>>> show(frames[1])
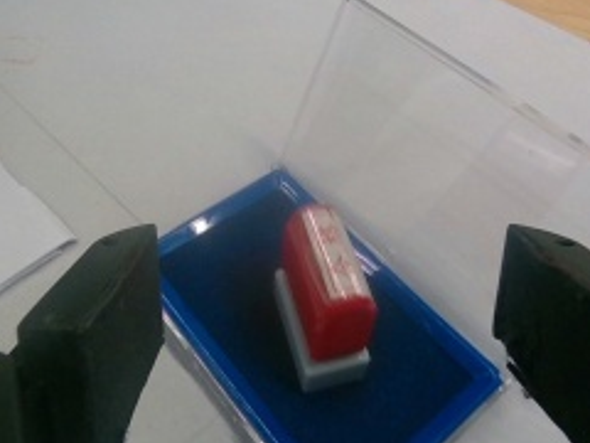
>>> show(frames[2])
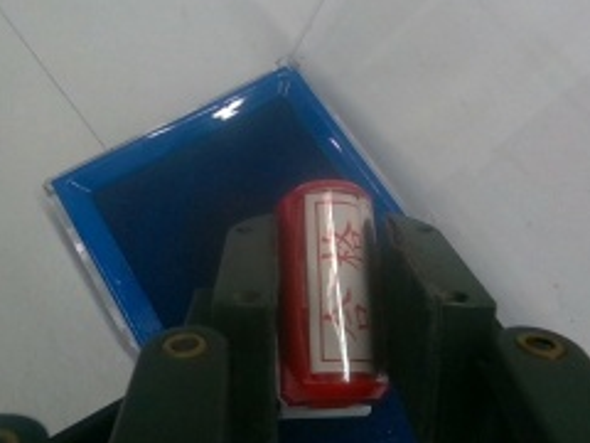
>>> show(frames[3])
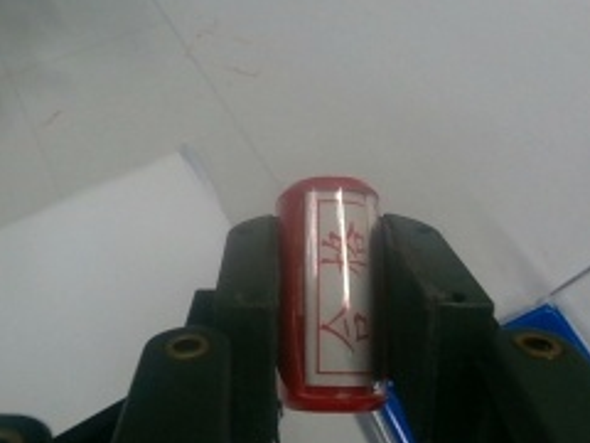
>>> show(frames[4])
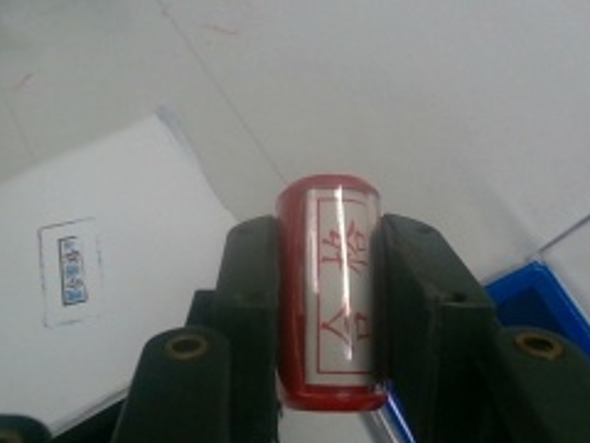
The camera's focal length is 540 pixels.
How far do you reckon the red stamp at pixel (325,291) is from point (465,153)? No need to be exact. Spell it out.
Seventeen centimetres

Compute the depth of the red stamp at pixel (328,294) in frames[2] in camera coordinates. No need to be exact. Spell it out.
Ten centimetres

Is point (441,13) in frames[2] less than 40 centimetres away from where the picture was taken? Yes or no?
Yes

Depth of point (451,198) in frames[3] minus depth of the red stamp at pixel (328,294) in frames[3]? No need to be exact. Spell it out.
Sixteen centimetres

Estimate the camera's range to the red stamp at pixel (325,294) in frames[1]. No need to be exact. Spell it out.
Sixteen centimetres

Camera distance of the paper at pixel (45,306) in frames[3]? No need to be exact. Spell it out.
Twenty-two centimetres

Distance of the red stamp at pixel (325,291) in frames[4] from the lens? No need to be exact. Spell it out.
Ten centimetres

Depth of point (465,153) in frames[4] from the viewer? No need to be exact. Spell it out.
Twenty-five centimetres

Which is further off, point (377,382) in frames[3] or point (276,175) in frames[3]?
Point (276,175) in frames[3]

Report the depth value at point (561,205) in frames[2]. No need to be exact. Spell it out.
Eighteen centimetres

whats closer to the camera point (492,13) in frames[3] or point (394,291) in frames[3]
Point (394,291) in frames[3]

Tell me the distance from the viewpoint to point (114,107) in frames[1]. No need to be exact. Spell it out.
Thirty centimetres

